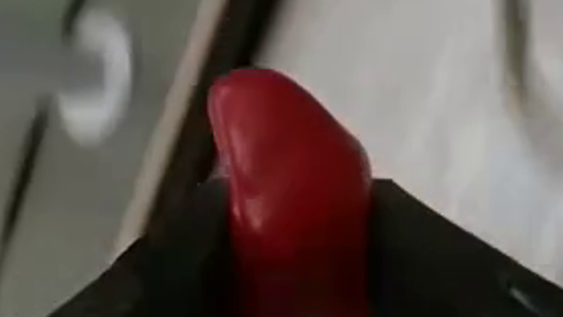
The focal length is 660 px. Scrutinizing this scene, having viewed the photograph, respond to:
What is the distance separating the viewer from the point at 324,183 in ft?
0.29

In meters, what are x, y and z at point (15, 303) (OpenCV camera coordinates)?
(-0.734, 0.399, 1.800)

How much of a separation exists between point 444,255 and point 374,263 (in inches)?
0.64

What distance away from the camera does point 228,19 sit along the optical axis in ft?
1.04

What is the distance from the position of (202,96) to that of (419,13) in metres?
0.11

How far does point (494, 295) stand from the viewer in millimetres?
70

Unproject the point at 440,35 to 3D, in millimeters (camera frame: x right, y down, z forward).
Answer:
(64, -50, 269)

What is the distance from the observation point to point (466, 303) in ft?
0.23

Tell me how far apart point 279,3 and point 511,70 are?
0.12 meters

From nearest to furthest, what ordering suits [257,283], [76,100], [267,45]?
[257,283] → [267,45] → [76,100]

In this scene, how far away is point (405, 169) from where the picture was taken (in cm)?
27.3

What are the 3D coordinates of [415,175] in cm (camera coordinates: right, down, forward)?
(5.3, 0.6, 27.0)

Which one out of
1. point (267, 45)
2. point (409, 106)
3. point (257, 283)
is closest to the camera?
point (257, 283)

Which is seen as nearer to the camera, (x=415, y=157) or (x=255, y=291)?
(x=255, y=291)

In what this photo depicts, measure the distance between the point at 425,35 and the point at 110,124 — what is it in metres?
1.44

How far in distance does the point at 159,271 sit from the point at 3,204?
1975 millimetres

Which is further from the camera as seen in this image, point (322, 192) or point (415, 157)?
point (415, 157)

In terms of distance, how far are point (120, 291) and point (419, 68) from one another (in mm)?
223

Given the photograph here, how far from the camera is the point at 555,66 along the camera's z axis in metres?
0.24

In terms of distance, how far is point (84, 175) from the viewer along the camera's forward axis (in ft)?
5.51

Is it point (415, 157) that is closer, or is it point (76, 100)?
point (415, 157)

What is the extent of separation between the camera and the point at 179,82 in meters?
0.34

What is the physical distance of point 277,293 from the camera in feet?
0.29
